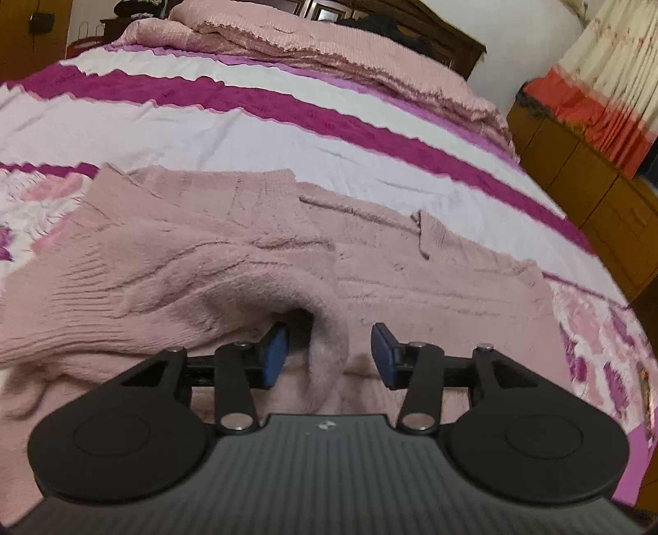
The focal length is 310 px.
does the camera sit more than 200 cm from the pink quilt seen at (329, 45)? No
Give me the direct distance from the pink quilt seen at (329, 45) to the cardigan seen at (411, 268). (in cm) That's roughly 98.1 cm.
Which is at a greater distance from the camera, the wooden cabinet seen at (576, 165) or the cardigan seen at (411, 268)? It would be the wooden cabinet.
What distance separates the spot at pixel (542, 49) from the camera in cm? It's about 151.9 cm away.
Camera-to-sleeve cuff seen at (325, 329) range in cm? Somewhere near 14.3 cm.
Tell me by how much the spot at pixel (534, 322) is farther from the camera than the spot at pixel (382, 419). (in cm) I'd say 20.0 cm.
